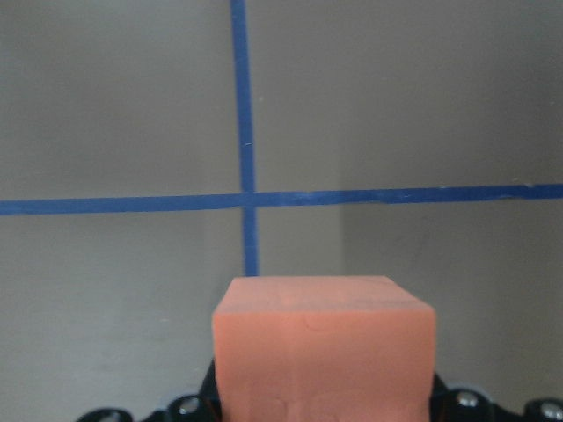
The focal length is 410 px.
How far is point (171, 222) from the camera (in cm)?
27.3
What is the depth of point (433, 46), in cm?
26.9
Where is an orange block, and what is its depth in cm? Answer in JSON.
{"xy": [313, 349], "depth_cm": 12.0}
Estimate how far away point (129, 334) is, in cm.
27.4
